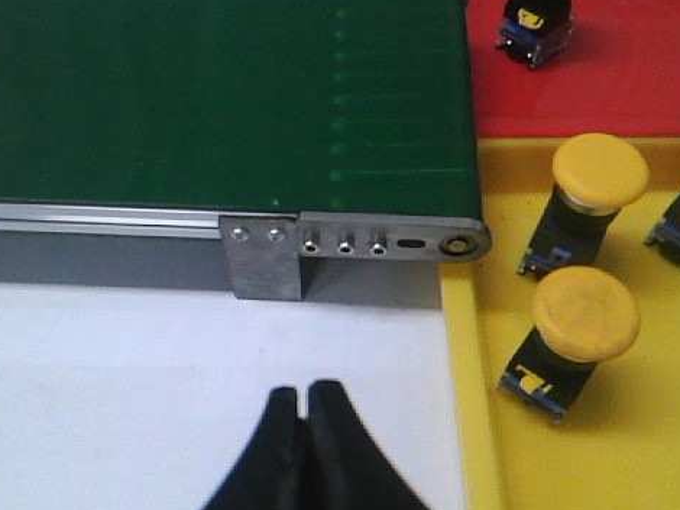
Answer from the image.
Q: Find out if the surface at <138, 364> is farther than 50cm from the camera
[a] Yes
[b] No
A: b
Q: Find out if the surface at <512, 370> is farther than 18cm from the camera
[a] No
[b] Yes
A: b
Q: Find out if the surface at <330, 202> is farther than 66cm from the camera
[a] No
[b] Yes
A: a
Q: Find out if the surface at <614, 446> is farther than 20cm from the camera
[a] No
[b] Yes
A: b
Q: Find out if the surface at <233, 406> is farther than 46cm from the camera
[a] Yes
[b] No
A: b
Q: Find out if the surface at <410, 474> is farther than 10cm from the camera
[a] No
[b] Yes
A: b
